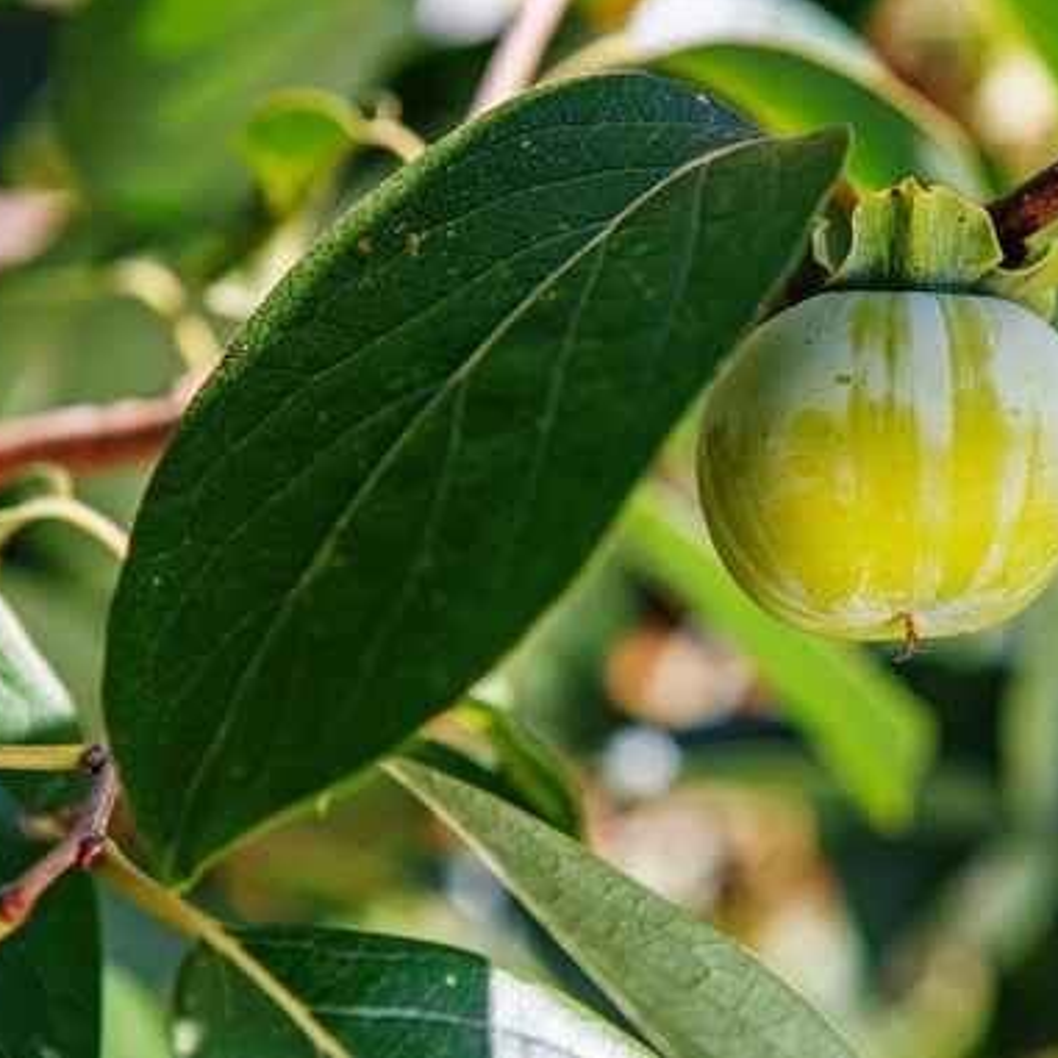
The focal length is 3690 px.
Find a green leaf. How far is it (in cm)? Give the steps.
Location: (431, 437)
Endpoints: (131, 798), (715, 104)
Apparent size = sqrt((715 - 131)^2 + (798 - 104)^2) = 907 px
Real size ≈ 7.5 cm
Distance from the camera = focal length * real size / apparent size = 3690 * 7.5 / 907 = 30.5 cm
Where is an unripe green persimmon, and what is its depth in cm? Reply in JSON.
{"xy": [901, 462], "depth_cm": 32.5}
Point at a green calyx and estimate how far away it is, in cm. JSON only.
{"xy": [942, 251], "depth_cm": 34.0}
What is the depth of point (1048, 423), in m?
0.328
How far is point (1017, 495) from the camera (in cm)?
32.7
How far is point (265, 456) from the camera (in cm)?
31.1
